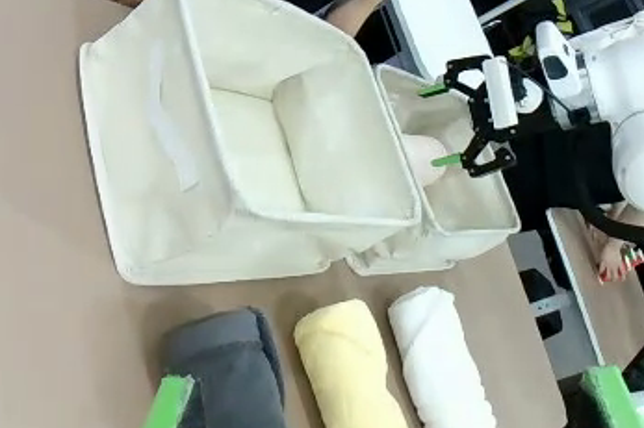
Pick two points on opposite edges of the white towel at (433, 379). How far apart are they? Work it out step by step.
Actual size ≈ 8.4 cm
Edge pixels: (408, 389), (476, 365)
Size in the image = sqrt((476 - 408)^2 + (389 - 365)^2) = 72 px
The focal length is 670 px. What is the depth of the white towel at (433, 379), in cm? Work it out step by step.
Distance from the camera = focal length * actual size / size in the image = 670 * 8.4 / 72 = 78.2 cm
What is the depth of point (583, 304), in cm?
205.0
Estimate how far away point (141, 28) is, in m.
0.51
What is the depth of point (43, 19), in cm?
50.5
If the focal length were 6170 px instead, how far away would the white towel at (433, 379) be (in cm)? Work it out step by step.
Distance from the camera = focal length * actual size / size in the image = 6170 * 8.4 / 72 = 719.8 cm
